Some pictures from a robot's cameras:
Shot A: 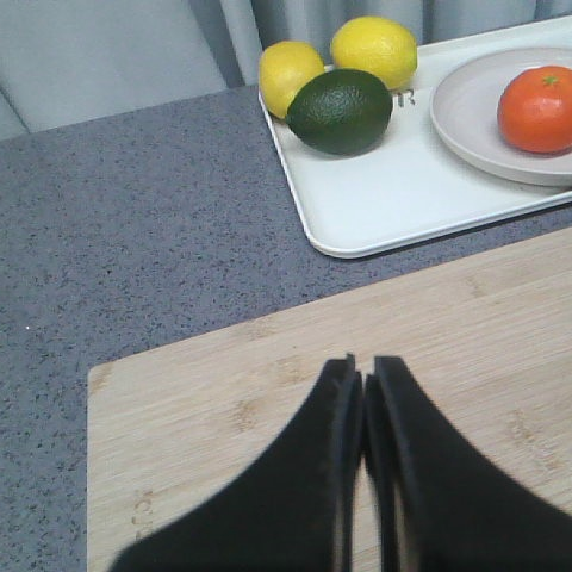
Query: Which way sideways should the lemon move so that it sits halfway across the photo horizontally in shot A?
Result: Left
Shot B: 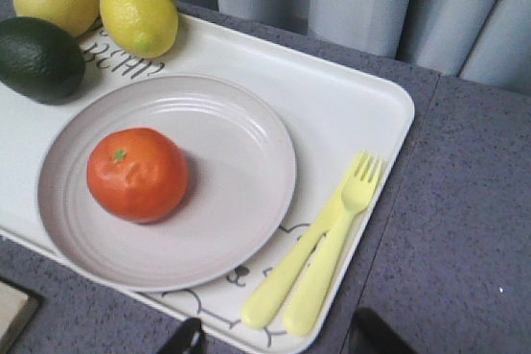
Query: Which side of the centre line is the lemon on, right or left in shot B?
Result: Left
